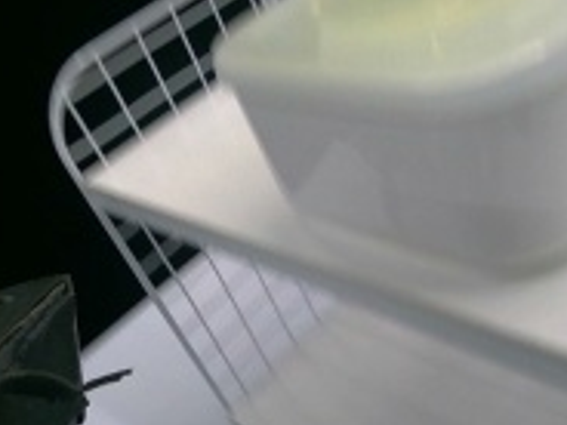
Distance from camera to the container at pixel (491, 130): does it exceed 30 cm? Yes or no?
no

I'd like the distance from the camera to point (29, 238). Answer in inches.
It's about 47.4 in away.

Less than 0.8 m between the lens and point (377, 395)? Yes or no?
yes

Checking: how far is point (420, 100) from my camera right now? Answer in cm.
It's about 15.6 cm away.

